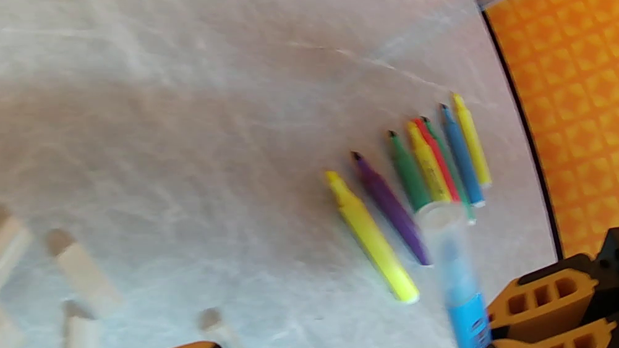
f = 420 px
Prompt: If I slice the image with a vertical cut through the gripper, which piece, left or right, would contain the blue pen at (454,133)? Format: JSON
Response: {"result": "right"}

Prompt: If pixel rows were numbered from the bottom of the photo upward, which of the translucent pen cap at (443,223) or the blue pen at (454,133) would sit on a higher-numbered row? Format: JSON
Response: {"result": "the blue pen"}

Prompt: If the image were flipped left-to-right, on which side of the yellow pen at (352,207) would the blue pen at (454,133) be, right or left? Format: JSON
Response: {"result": "left"}

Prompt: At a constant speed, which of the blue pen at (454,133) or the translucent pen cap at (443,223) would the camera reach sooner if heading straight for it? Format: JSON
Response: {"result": "the translucent pen cap"}

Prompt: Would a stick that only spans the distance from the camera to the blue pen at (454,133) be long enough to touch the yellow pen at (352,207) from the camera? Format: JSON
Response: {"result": "yes"}

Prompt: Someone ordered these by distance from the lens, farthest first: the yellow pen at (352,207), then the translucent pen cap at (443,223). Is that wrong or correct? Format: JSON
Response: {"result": "correct"}

